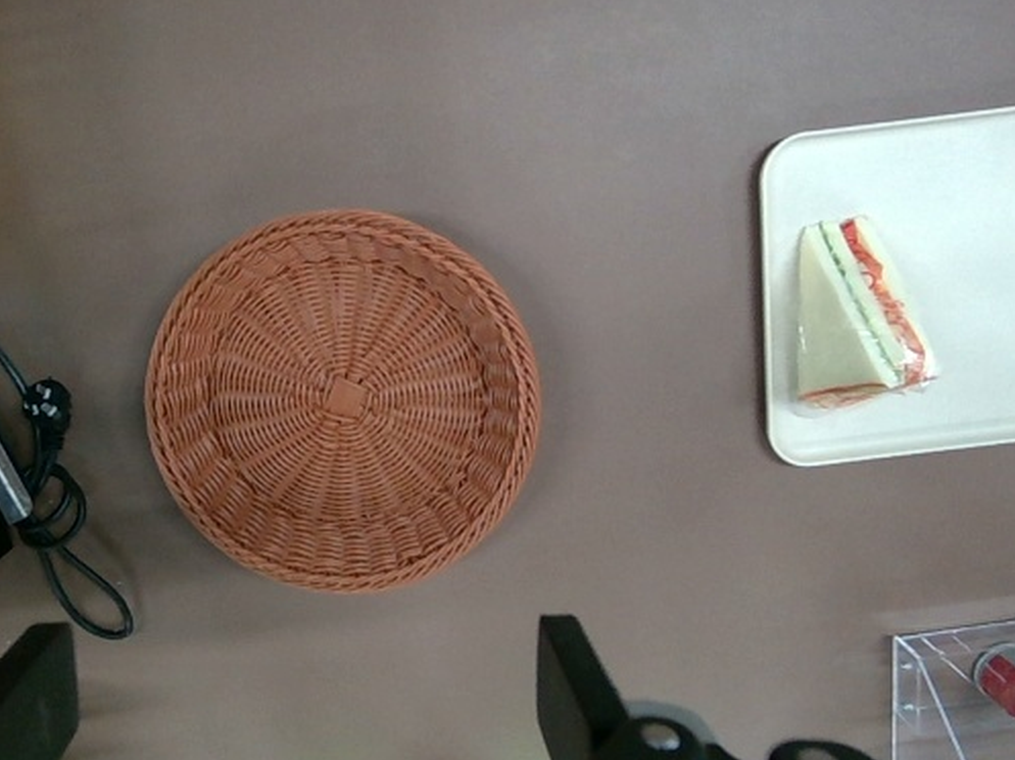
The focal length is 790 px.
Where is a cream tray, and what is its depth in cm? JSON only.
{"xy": [975, 209], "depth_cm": 60.9}
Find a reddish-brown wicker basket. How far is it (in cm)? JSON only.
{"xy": [342, 401], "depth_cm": 62.9}
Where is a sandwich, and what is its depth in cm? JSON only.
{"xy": [862, 313], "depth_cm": 56.5}
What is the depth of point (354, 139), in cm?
60.1
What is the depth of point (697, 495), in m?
0.662
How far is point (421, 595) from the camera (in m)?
0.681
